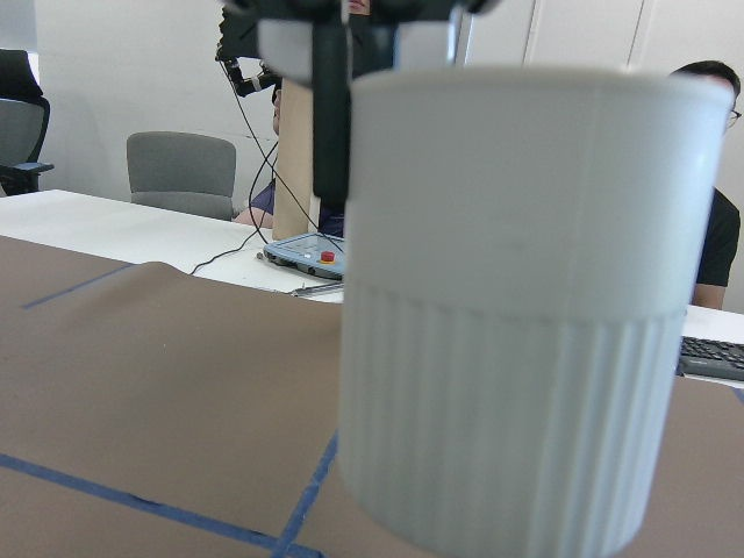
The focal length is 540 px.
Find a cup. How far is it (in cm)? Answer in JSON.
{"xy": [528, 206], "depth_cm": 11.7}
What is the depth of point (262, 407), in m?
0.474
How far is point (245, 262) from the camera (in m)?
1.173
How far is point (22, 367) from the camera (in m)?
0.485
